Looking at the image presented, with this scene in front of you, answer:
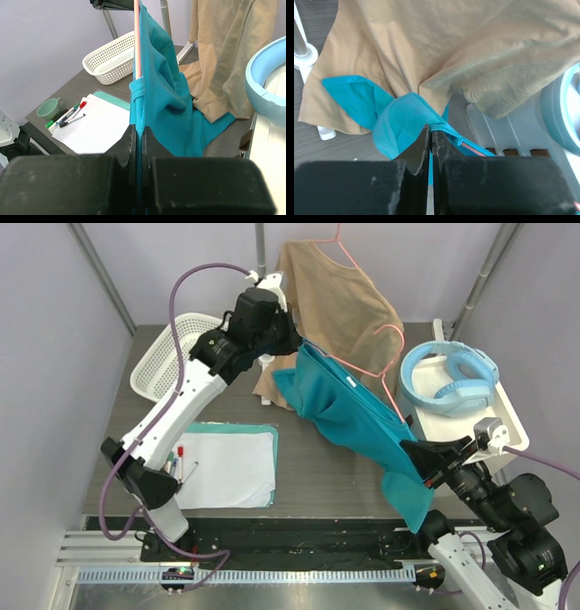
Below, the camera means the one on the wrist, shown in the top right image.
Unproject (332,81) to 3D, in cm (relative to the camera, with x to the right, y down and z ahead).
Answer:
(-22.7, -5.8, 41.7)

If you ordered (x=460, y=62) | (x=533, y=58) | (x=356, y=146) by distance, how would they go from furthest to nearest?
(x=356, y=146), (x=460, y=62), (x=533, y=58)

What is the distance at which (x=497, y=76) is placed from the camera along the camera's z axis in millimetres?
332

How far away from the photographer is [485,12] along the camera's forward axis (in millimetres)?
261

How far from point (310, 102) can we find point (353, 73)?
0.113 metres

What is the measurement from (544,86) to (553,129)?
7.2 centimetres

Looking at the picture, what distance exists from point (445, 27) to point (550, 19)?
0.159 meters

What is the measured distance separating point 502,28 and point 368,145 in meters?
0.365

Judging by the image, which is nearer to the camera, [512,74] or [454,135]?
[454,135]

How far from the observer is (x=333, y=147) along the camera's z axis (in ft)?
1.372

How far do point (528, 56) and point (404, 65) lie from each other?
241mm

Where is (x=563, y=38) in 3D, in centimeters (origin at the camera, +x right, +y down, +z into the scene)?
(14.9, -8.1, 22.4)

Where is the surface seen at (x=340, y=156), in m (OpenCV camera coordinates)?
(-0.211, 0.106, 0.421)

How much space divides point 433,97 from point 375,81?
14.7 cm

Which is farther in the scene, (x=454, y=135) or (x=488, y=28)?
(x=488, y=28)

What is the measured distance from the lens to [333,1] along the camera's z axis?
18.48 inches

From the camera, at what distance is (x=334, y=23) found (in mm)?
458

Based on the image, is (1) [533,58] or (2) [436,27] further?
(2) [436,27]

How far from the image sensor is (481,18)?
0.901 ft

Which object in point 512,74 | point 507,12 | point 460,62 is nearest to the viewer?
point 507,12

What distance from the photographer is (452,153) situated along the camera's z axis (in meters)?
0.090

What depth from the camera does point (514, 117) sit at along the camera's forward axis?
0.406 meters

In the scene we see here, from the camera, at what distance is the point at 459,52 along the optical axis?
345mm
